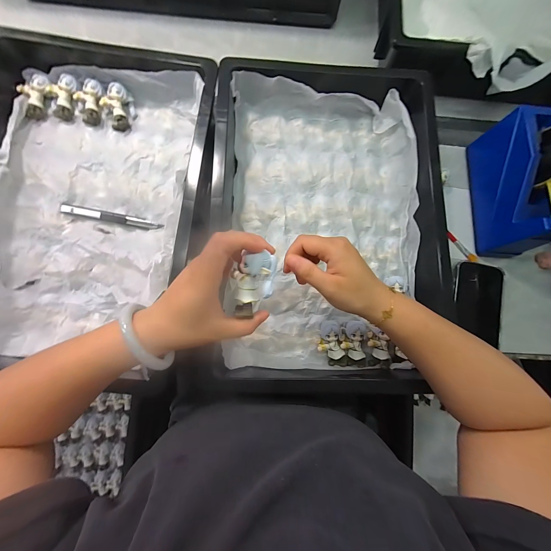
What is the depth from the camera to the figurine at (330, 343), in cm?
33.1
